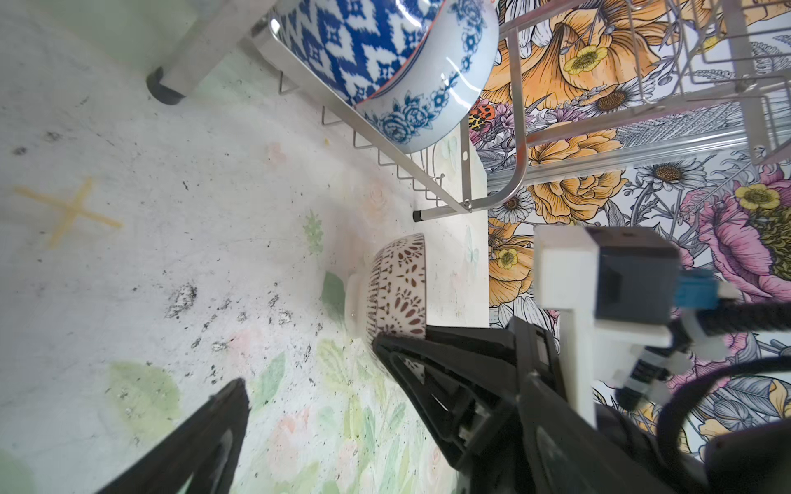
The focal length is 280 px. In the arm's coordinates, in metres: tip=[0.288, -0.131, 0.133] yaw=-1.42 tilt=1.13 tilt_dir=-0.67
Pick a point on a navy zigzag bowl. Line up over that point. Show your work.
Navy zigzag bowl: pixel (355, 42)
Where the gripper would land: (201, 358)
Offset right in the picture ≈ 0.000 m
Offset up in the picture ≈ 0.140 m
Picture right, in the arm's axes = (cos(yaw), sin(yaw)) = (cos(-1.42), sin(-1.42)) = (0.150, -0.989)
Picture up, in the arm's axes = (-sin(yaw), cos(yaw)) = (0.989, 0.150)
Move = offset right × picture right + offset up × picture up = 0.000 × (0.150, -0.989) + 0.140 × (0.989, 0.150) = (0.138, 0.021) m
Target = tip + move = (0.288, -0.131) + (0.138, 0.021) = (0.426, -0.110) m
Distance to move = √(0.138² + 0.021²) = 0.140 m
Lined up to begin with (within 0.02 m)? 0.140 ≥ 0.02, so no
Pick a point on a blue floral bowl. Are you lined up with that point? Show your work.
Blue floral bowl: pixel (427, 99)
Where the gripper would land: (201, 358)
Offset right in the picture ≈ 0.061 m
Offset up in the picture ≈ 0.146 m
Picture right, in the arm's axes = (cos(yaw), sin(yaw)) = (cos(-1.42), sin(-1.42)) = (0.150, -0.989)
Picture up, in the arm's axes = (-sin(yaw), cos(yaw)) = (0.989, 0.150)
Move = offset right × picture right + offset up × picture up = 0.061 × (0.150, -0.989) + 0.146 × (0.989, 0.150) = (0.154, -0.038) m
Target = tip + move = (0.288, -0.131) + (0.154, -0.038) = (0.442, -0.169) m
Distance to move = √(0.154² + (-0.038)²) = 0.159 m
Lined up (within 0.02 m)? 0.159 ≥ 0.02, so no
